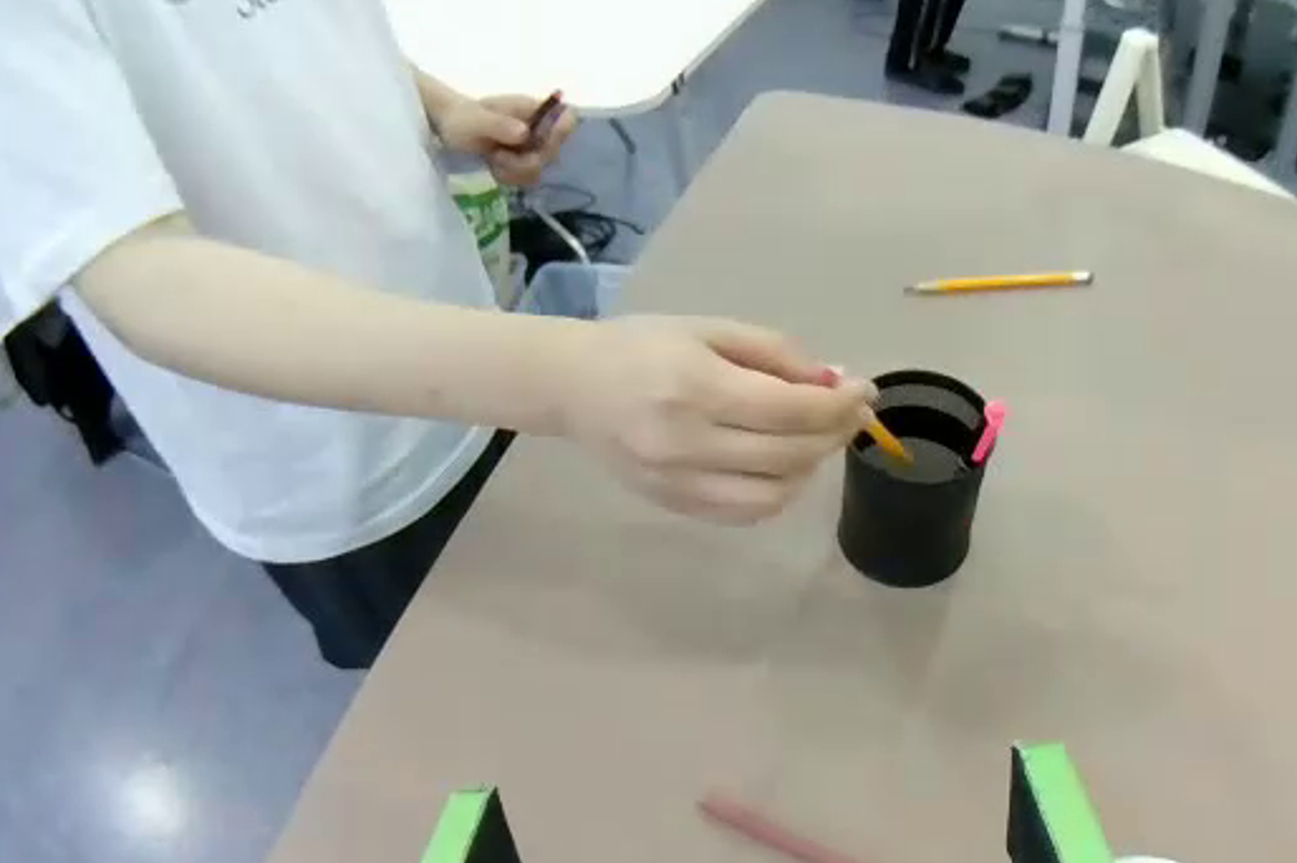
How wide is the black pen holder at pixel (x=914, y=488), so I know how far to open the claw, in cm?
7.3
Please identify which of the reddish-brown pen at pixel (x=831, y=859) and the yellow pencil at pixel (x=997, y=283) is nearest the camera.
reddish-brown pen
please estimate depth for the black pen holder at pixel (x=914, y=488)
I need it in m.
0.466
